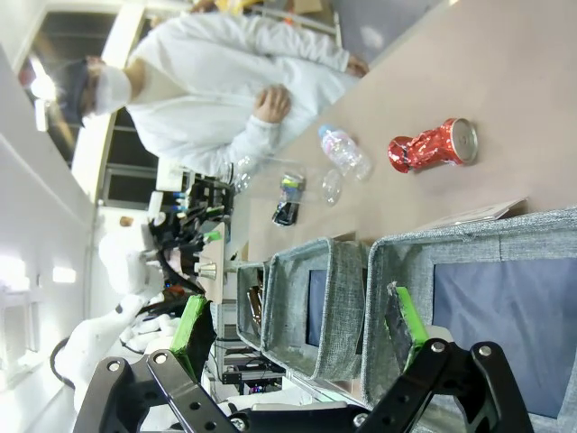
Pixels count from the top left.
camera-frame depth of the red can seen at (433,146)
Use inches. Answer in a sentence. Relative to the camera, the red can seen at (433,146) sits at a depth of 14.2 in.
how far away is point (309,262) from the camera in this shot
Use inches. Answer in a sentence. In this image, the depth of point (309,262) is roughly 27.9 in.
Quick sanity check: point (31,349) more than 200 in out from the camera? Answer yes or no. no
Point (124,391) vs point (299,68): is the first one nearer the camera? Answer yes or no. yes
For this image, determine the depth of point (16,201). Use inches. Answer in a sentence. The camera is separated from point (16,201) by 94.0 in.
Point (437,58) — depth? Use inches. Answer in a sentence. The image puts point (437,58) at a depth of 15.8 in.
